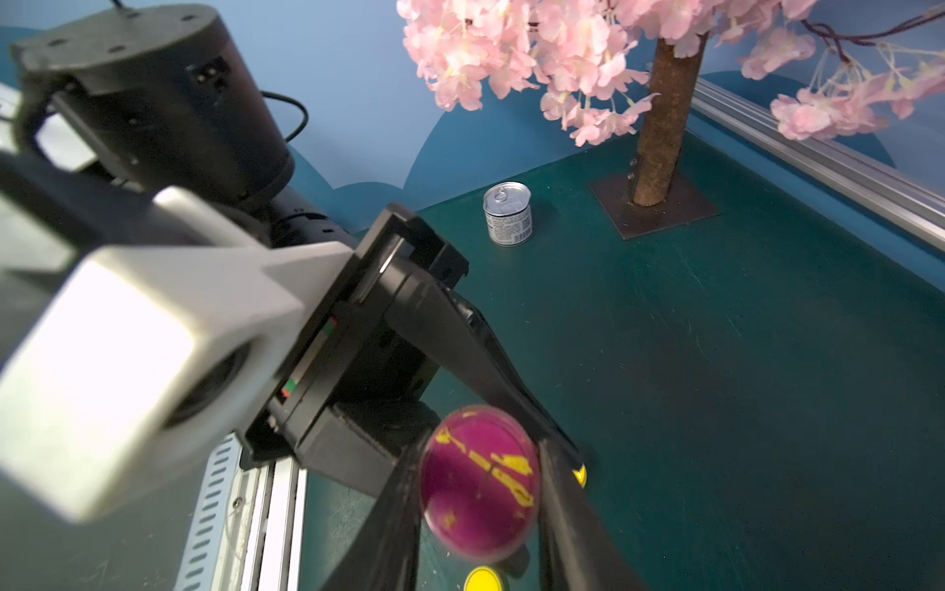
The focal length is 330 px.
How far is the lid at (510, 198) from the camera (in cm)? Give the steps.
True span ≈ 7.2 cm
Edge pixels: (484, 198), (529, 198)
Span in pixels = 529 - 484 = 45 px
Distance = focal length · true span / span in pixels = 330 · 7.2 / 45 = 52.8 cm
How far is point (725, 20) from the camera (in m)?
0.316
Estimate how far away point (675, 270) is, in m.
0.446
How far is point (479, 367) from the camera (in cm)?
12.0
